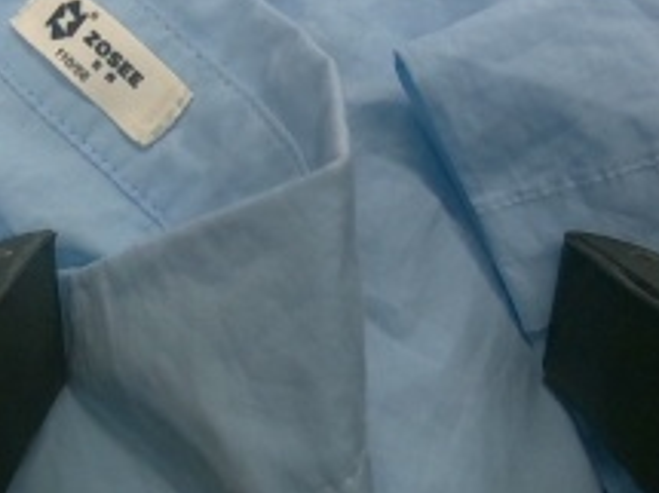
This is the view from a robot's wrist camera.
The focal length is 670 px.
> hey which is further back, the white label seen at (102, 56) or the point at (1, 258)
The white label seen at (102, 56).
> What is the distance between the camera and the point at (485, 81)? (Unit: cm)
Approx. 9.1 centimetres.
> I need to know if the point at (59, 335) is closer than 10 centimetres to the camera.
Yes.
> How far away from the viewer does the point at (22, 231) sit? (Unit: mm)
Approx. 91 millimetres.
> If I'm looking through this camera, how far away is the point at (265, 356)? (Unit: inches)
Approx. 3.1 inches.
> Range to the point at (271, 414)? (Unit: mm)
Approx. 78 millimetres.
